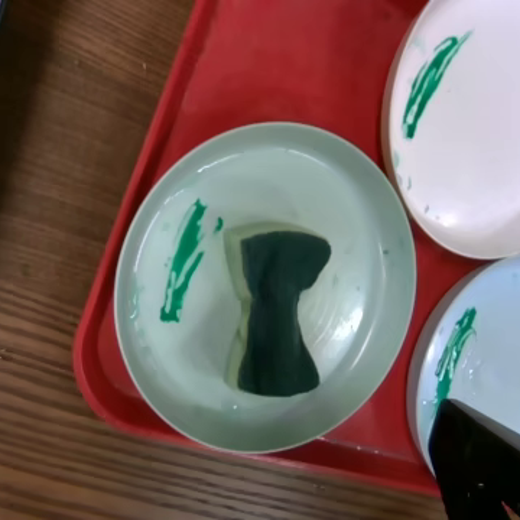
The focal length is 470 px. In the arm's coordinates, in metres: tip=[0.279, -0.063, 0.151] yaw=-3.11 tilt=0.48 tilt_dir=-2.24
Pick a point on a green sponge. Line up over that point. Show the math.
Green sponge: at (276, 253)
Where the gripper would land: (99, 296)
Error right in the image ≈ 0.087 m
Error up in the image ≈ 0.023 m
Image right, in the arm's axes = (cos(yaw), sin(yaw)) = (cos(-3.11), sin(-3.11)) = (-1.000, -0.032)
Image up, in the arm's axes = (-sin(yaw), cos(yaw)) = (0.032, -1.000)
Move = error right * image right + error up * image up = 0.087 * (-1.000, -0.032) + 0.023 * (0.032, -1.000) = (-0.086, -0.026) m
New position = tip + move = (0.279, -0.063) + (-0.086, -0.026) = (0.193, -0.089) m
Distance to move = sqrt((-0.086)^2 + (-0.026)^2) = 0.090 m
Lined up before the move (within 0.02 m)? 0.090 >= 0.02, so no
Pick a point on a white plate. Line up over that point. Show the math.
White plate: at (501, 139)
Where the gripper would land: (99, 296)
Error right in the image ≈ 0.269 m
Error up in the image ≈ 0.097 m
Image right, in the arm's axes = (cos(yaw), sin(yaw)) = (cos(-3.11), sin(-3.11)) = (-1.000, -0.032)
Image up, in the arm's axes = (-sin(yaw), cos(yaw)) = (0.032, -1.000)
Move = error right * image right + error up * image up = 0.269 * (-1.000, -0.032) + 0.097 * (0.032, -1.000) = (-0.266, -0.106) m
New position = tip + move = (0.279, -0.063) + (-0.266, -0.106) = (0.013, -0.169) m
Distance to move = sqrt((-0.266)^2 + (-0.106)^2) = 0.286 m
Lined up before the move (within 0.02 m)? 0.286 >= 0.02, so no
